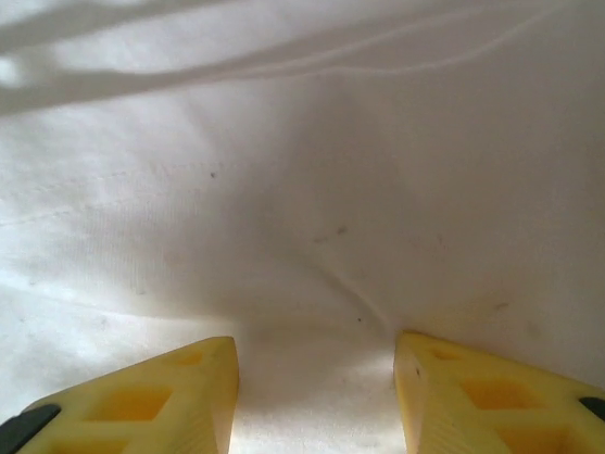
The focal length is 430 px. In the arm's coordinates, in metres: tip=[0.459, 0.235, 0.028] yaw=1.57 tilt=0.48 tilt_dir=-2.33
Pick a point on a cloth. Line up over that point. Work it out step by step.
Cloth: at (314, 144)
Where the gripper would land: (326, 341)
Offset right in the image ≈ -0.003 m
Offset up in the image ≈ 0.046 m
Image right, in the arm's axes = (cos(yaw), sin(yaw)) = (cos(1.57), sin(1.57)) = (0.001, 1.000)
Image up, in the arm's axes = (-sin(yaw), cos(yaw)) = (-1.000, 0.001)
Move = offset right × image right + offset up × image up = -0.003 × (0.001, 1.000) + 0.046 × (-1.000, 0.001) = (-0.046, -0.003) m
Target = tip + move = (0.459, 0.235) + (-0.046, -0.003) = (0.413, 0.232) m
Length of the move = √((-0.046)² + (-0.003)²) = 0.046 m
Lined up already (within 0.02 m)? 0.046 ≥ 0.02, so no
